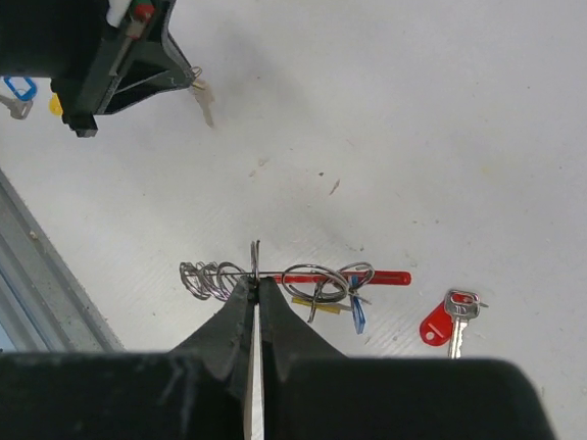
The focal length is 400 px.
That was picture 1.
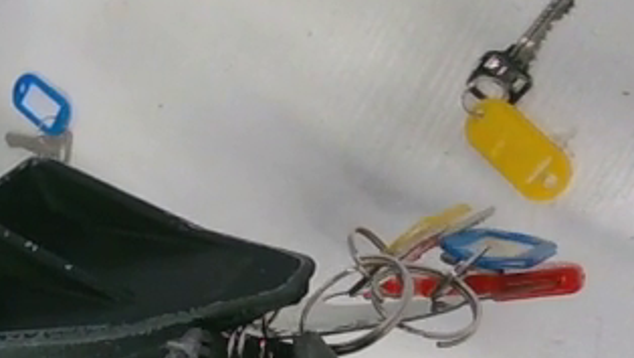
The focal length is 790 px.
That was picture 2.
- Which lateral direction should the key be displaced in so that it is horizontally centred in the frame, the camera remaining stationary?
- Left
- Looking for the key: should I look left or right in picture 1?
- Left
